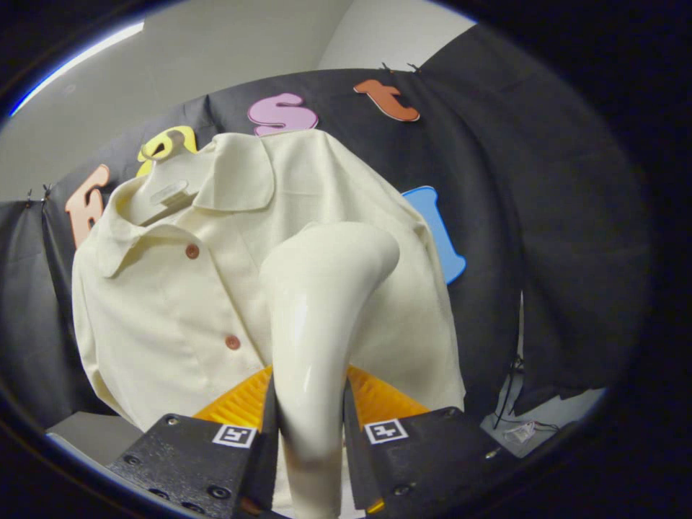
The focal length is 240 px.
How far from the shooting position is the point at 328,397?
0.303ft

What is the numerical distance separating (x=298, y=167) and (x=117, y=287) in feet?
0.83

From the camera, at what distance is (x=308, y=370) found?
96mm

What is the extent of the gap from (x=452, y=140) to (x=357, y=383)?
0.88 m

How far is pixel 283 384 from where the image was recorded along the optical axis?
95 mm

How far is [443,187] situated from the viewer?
650 millimetres

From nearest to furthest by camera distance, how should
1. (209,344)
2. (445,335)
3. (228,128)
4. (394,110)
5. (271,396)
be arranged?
1. (271,396)
2. (209,344)
3. (445,335)
4. (228,128)
5. (394,110)

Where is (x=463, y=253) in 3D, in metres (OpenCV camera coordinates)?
(0.343, -0.023, 0.625)

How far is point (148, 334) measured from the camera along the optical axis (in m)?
0.16

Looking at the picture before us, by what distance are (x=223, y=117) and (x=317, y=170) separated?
647mm

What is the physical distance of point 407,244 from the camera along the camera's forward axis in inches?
8.97

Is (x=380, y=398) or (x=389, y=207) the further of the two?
(x=389, y=207)

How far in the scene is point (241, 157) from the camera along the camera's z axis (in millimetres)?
220

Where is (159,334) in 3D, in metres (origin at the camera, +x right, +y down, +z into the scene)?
(-0.173, 0.081, 0.161)

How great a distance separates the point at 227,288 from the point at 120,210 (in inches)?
7.44

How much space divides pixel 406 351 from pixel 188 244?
0.23 meters

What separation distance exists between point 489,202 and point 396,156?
333mm

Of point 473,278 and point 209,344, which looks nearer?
point 209,344

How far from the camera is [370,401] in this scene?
0.09 metres

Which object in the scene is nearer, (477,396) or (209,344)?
(209,344)

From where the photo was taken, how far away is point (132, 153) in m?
0.45

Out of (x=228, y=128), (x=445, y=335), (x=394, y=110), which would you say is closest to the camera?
(x=445, y=335)

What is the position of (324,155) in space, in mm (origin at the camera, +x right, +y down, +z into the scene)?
(-21, -140, 251)
